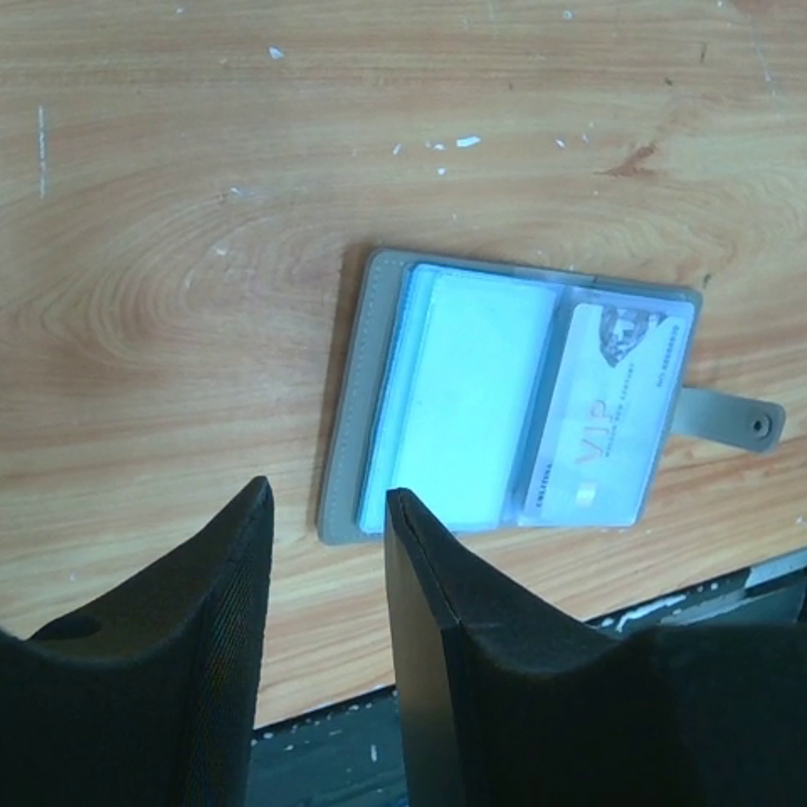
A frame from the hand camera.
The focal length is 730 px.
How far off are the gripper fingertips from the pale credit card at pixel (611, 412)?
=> Around 6.8 inches.
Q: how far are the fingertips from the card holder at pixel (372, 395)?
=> Around 3.9 inches.
